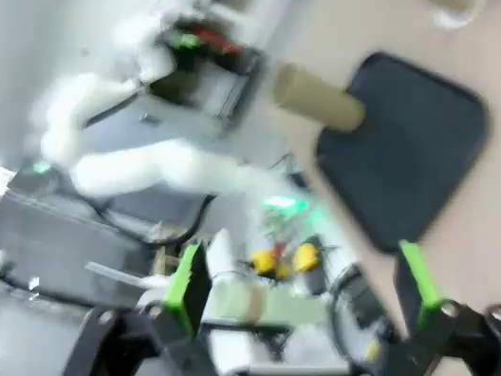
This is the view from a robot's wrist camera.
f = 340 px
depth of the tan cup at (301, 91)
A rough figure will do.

54 centimeters

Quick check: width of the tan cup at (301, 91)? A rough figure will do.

6 centimeters

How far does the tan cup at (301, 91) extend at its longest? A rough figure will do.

17 centimeters

